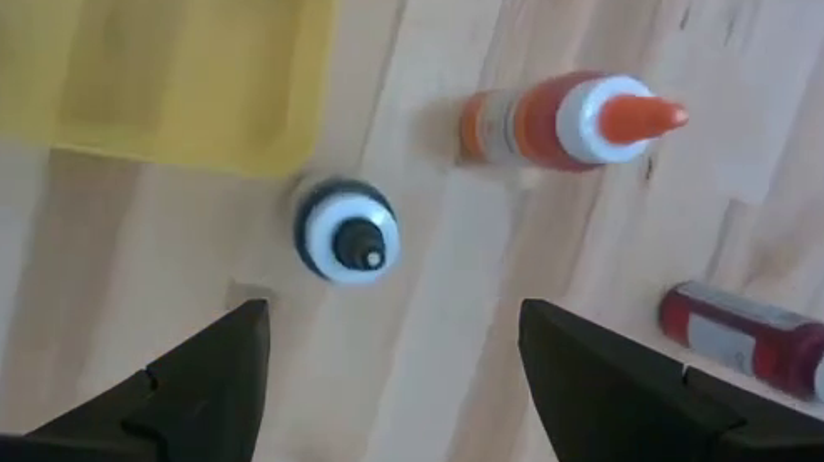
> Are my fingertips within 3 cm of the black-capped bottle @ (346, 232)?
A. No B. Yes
A
